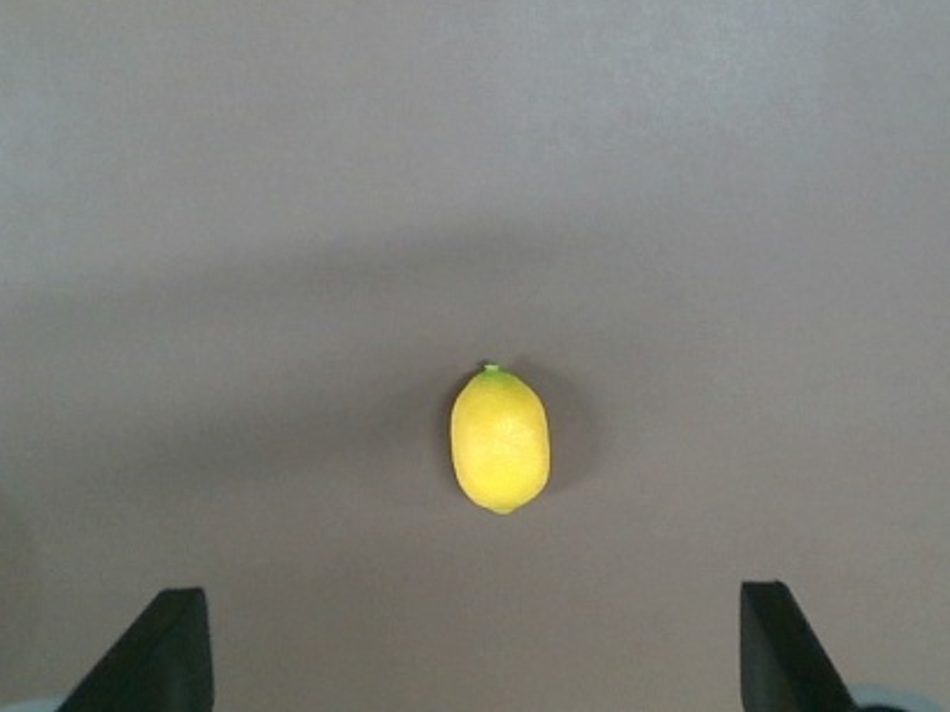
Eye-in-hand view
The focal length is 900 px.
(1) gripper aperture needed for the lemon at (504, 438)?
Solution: 6.3 cm
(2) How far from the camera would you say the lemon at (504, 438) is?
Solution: 53.2 cm
